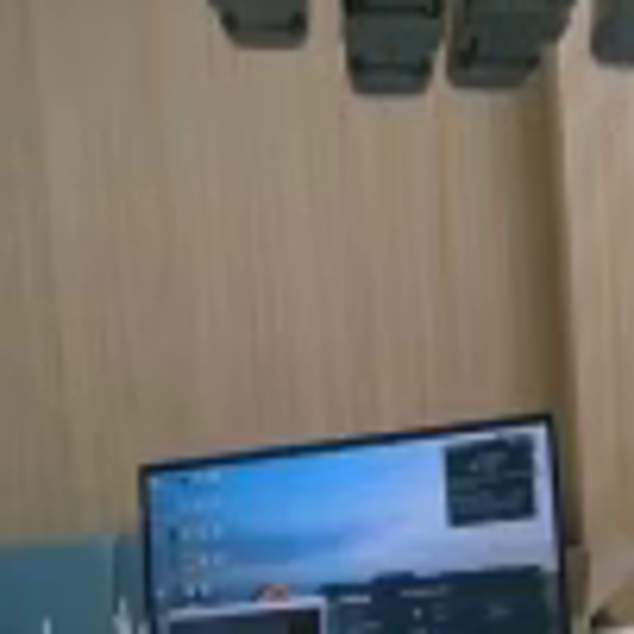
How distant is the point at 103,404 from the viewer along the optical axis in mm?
2834

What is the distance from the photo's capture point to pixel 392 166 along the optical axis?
2.811 metres

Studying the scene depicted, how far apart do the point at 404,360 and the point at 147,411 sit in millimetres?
848

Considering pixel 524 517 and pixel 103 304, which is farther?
pixel 103 304

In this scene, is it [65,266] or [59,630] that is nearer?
[59,630]

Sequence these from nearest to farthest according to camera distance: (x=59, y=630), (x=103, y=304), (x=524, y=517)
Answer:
(x=524, y=517) → (x=59, y=630) → (x=103, y=304)

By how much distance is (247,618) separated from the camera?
109.9 centimetres

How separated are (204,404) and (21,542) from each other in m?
0.646

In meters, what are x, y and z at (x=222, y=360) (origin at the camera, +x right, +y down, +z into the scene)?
(-0.305, 0.111, 2.820)

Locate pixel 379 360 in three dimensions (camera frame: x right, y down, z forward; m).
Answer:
(0.205, 0.111, 2.799)

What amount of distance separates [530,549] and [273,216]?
189.7 centimetres

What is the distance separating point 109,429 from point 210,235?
581mm

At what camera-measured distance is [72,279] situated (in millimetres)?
2857

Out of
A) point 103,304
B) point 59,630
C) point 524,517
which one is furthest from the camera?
point 103,304

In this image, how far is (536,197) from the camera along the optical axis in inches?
109.21

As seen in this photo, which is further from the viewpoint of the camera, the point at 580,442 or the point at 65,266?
the point at 65,266

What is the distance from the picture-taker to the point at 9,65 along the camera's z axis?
114.17 inches

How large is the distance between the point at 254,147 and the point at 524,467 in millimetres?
1932

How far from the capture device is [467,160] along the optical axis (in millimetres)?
2794

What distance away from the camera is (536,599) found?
102.3 centimetres

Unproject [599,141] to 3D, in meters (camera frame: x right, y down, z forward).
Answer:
(0.845, -0.393, 2.589)

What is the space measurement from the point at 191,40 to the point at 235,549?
1.988m

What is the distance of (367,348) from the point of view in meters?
2.801
